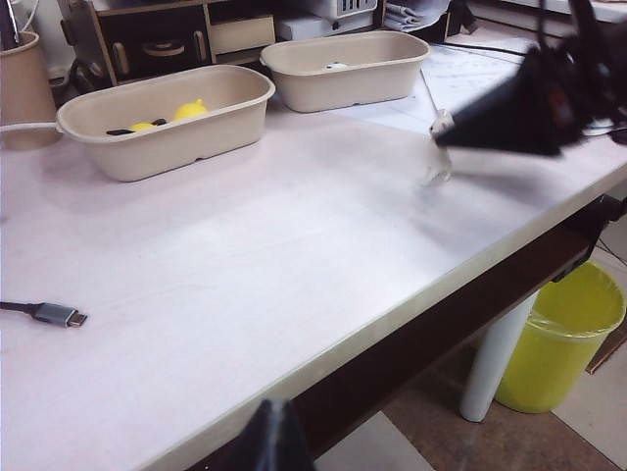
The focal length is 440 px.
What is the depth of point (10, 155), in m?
0.427
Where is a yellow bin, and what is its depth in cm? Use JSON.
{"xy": [563, 333], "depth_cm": 83.1}
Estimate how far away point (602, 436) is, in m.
0.953
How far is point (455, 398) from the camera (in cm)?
102.4
